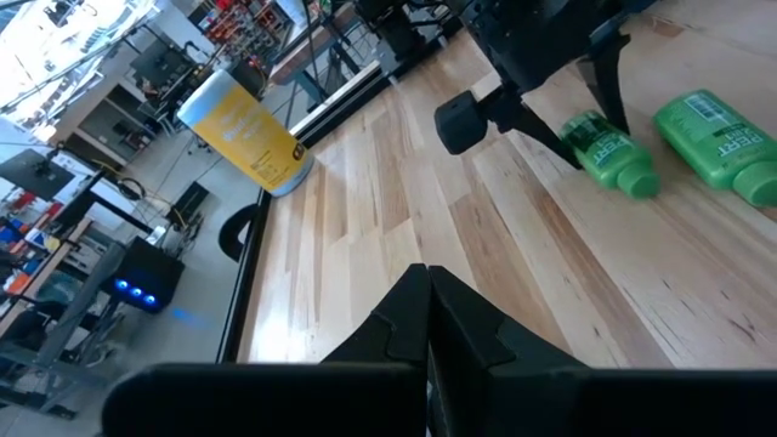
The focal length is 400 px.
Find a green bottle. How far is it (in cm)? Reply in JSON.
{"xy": [724, 146], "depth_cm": 23.4}
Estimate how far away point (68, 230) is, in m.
3.404
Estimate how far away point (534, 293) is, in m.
0.285
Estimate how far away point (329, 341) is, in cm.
39.5
